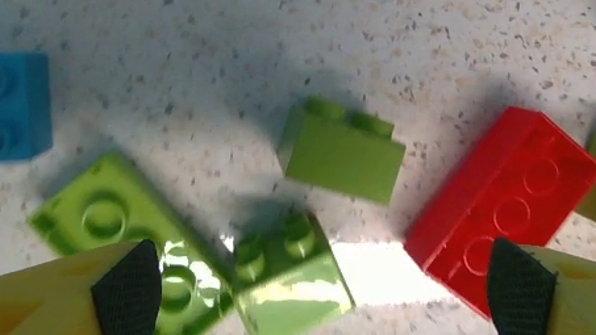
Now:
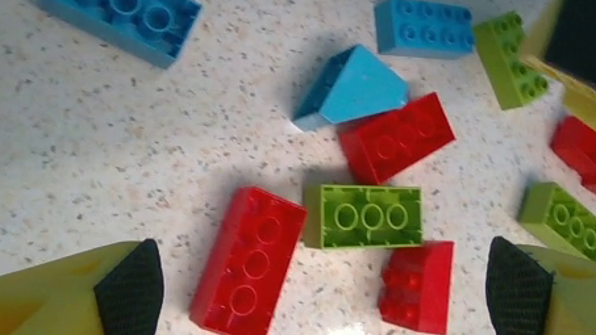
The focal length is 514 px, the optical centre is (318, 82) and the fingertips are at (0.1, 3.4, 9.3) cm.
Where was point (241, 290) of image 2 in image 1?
[483, 241]
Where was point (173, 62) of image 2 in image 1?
out of view
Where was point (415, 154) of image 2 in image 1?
out of view
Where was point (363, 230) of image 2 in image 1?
out of view
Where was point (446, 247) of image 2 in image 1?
out of view
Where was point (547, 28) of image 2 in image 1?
out of view
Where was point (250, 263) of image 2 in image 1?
[503, 211]
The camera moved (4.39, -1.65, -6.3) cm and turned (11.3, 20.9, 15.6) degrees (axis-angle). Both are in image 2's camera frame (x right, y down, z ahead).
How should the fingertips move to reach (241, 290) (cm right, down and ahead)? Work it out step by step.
Match in image 1: (483, 241)
Lens distortion: small
Corrected for the turn = (483, 241) rotated by (-11.3, -20.9, -15.6) degrees = (347, 319)
Parallax in x = 347 - 241 = 106 px
Pixels from centre = 347 - 318 = 29 px
Depth = (focal length × move right - pixels from centre × move ahead) / parallax = (514 × 4.39 - 29 × (-6.3)) / 106 = (2256.46 - (-182.7)) / 106 = 2439.16 / 106 = 23.0 cm
Right of the camera = (x - centre x) × depth / focal length = (241 - 318) × 23.0 / 514 = -3.4 cm
Down from the camera = (y - centre y) × depth / focal length = (290 - 82) × 23.0 / 514 = 9.3 cm
Offset = (right, down, depth) - fingertips = (-3.4, 9.3, 23.0) - (0.1, 3.4, 9.3) = (-3.5, 5.9, 13.7) cm
If I closed now, would that point be between the fingertips? no
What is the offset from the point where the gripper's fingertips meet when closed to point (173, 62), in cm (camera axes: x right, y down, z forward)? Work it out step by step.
Match in image 1: out of view, so can't triangulate
Depth by eye ≈ 23.5 cm
Right of the camera = (x - centre x) × depth / focal length = (173 - 318) × 23.5 / 514 = -6.6 cm
Down from the camera = (y - centre y) × depth / focal length = (62 - 82) × 23.5 / 514 = -0.9 cm
Offset = (right, down, depth) - fingertips = (-6.6, -0.9, 23.5) - (0.1, 3.4, 9.3) = (-6.7, -4.3, 14.2) cm
If I closed now, would that point be between the fingertips? no
